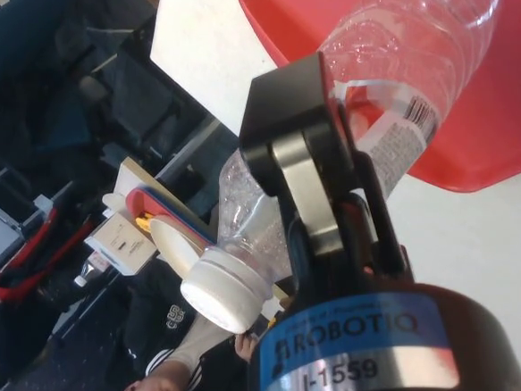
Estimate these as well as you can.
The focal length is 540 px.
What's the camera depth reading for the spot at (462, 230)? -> Roughly 51.6 centimetres.
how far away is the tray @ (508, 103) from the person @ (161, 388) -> Roughly 155.0 centimetres.
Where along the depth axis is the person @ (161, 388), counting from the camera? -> Roughly 168.9 centimetres.
